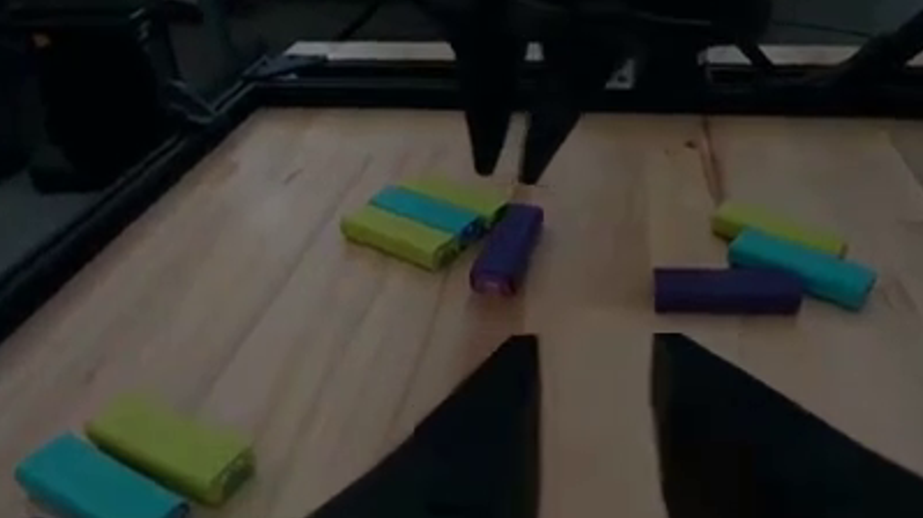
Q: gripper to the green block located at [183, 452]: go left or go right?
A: left
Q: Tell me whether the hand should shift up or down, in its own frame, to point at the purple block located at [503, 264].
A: down
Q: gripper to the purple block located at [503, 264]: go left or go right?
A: left
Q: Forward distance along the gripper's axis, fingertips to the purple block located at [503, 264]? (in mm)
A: 291
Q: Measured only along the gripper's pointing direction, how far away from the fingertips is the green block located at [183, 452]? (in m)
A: 0.160
